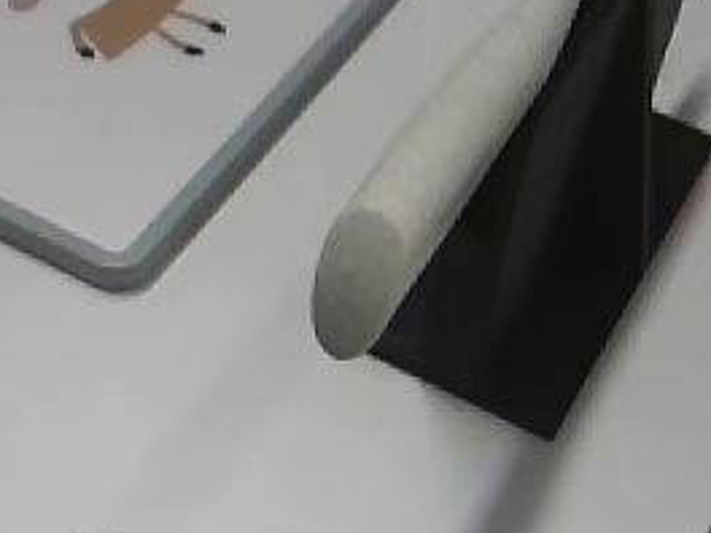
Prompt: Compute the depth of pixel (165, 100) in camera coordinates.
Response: 48.7 cm

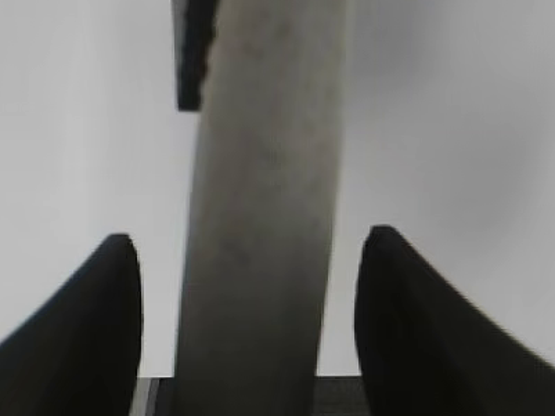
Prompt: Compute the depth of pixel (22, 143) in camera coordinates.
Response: 22.4 cm

